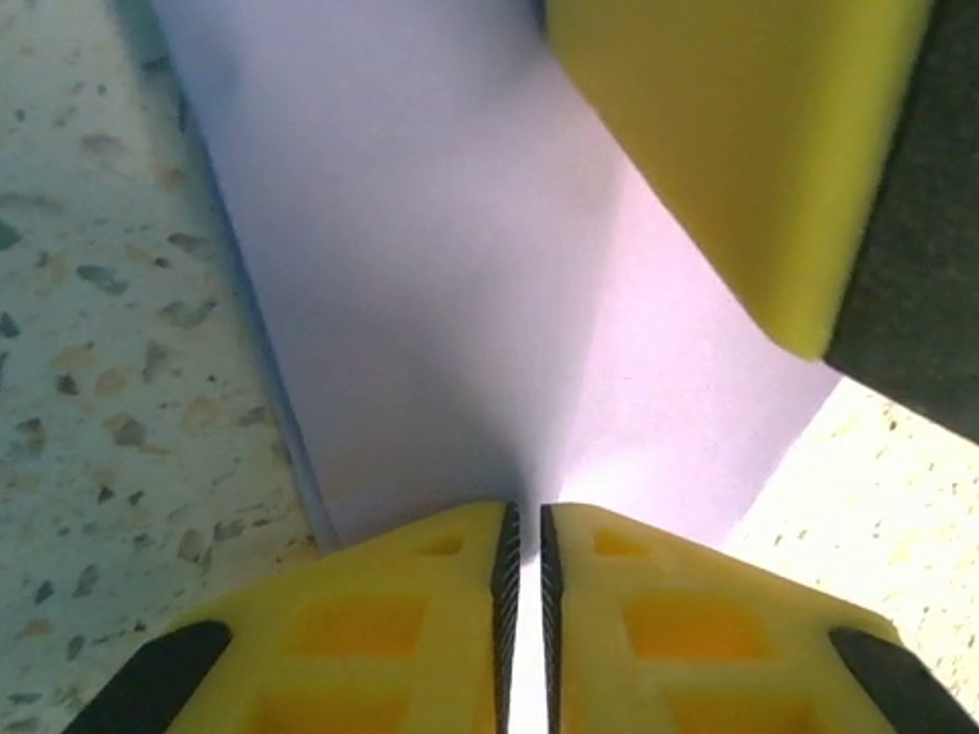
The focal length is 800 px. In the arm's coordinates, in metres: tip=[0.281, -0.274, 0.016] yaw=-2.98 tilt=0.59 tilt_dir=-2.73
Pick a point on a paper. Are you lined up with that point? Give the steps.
Paper: at (498, 323)
Spot straight below the gripper: (507, 519)
Offset right in the image ≈ -0.002 m
Offset up in the image ≈ 0.028 m
Image right, in the arm's axes = (cos(yaw), sin(yaw)) = (cos(-2.98), sin(-2.98)) = (-0.987, -0.161)
Image up, in the arm's axes = (-sin(yaw), cos(yaw)) = (0.161, -0.987)
Move = offset right × image right + offset up × image up = -0.002 × (-0.987, -0.161) + 0.028 × (0.161, -0.987) = (0.006, -0.027) m
Goal = tip + move = (0.281, -0.274) + (0.006, -0.027) = (0.287, -0.301) m
Distance to move = √(0.006² + (-0.027)²) = 0.028 m
Lined up (within 0.02 m)? 0.028 ≥ 0.02, so no
